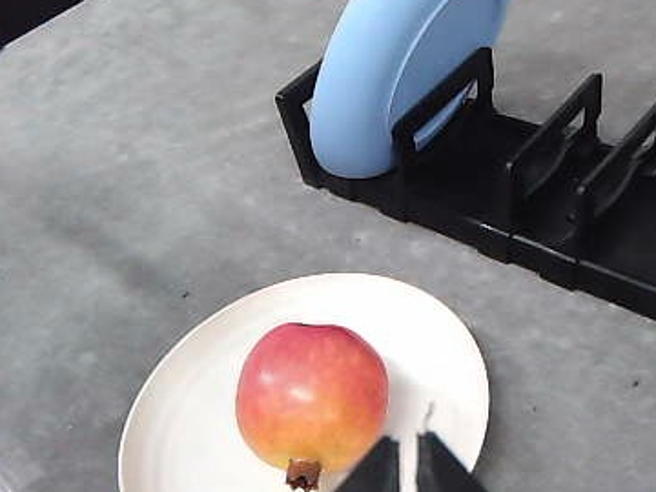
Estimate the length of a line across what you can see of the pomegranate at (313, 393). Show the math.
Physical size: about 7.6 cm
Endpoints: (259, 455), (362, 340)
Apparent size = sqrt((362 - 259)^2 + (455 - 340)^2) = 154 px
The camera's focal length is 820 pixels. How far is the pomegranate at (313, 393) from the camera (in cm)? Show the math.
Depth = focal length * physical size / apparent size = 820 * 7.6 / 154 = 40.5 cm
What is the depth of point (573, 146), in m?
0.555
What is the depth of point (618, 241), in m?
0.513
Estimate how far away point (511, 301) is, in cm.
50.5
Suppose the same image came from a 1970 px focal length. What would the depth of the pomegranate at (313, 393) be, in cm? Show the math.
Depth = focal length * physical size / apparent size = 1970 * 7.6 / 154 = 97.2 cm
